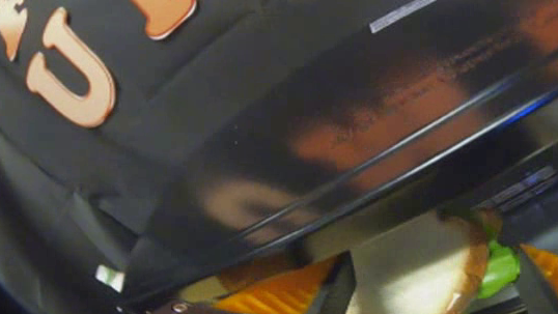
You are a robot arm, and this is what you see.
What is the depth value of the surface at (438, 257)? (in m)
0.130m
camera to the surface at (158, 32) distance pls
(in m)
0.543m
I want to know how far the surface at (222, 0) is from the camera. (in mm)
504mm
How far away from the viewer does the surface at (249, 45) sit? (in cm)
54.1cm
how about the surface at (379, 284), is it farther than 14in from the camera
No
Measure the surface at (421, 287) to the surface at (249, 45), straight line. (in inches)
20.0in
